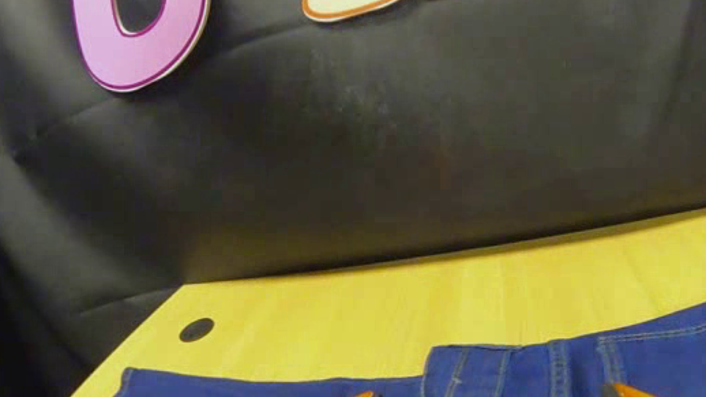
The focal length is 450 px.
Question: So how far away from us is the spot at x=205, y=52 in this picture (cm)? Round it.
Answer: 52

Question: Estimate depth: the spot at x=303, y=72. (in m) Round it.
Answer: 0.50

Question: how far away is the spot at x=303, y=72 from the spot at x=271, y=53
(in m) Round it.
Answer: 0.05

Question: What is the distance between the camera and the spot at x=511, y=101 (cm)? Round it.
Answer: 45

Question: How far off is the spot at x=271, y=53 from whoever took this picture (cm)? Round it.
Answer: 50

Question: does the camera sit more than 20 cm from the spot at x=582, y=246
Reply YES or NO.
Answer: YES

